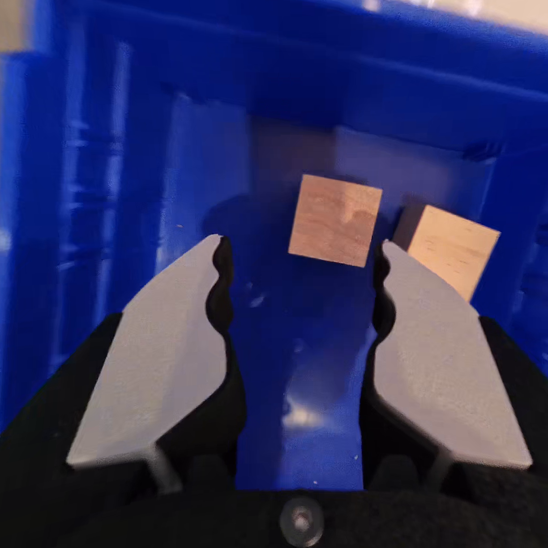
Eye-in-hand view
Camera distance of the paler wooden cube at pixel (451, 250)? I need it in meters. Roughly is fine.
0.17 meters

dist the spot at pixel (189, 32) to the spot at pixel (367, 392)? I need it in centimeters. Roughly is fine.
14 centimeters

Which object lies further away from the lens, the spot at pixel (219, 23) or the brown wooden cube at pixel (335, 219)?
the brown wooden cube at pixel (335, 219)

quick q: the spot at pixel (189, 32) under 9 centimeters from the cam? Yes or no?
no

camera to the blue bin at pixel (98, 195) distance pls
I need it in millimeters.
159 millimeters

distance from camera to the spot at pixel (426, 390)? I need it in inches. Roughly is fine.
3 inches

